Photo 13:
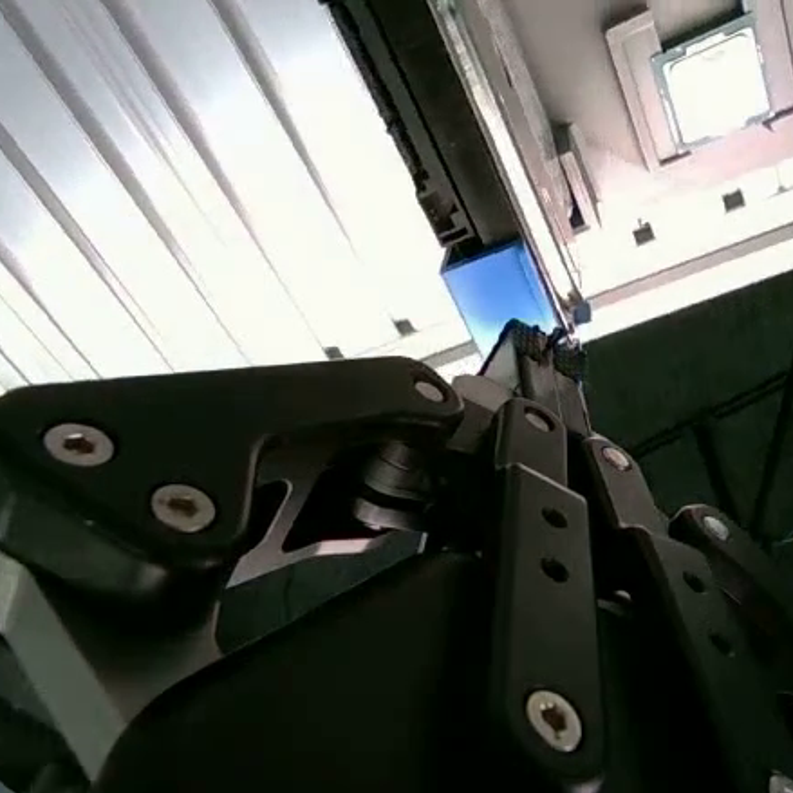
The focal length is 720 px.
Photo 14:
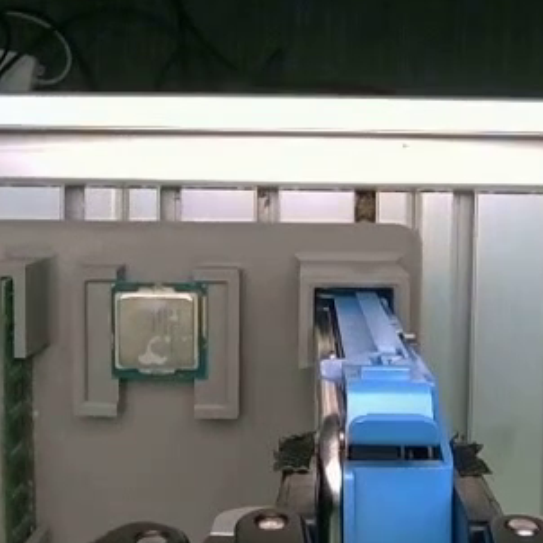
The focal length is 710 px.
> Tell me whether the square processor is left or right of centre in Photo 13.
Right.
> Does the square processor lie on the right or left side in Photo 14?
Left.
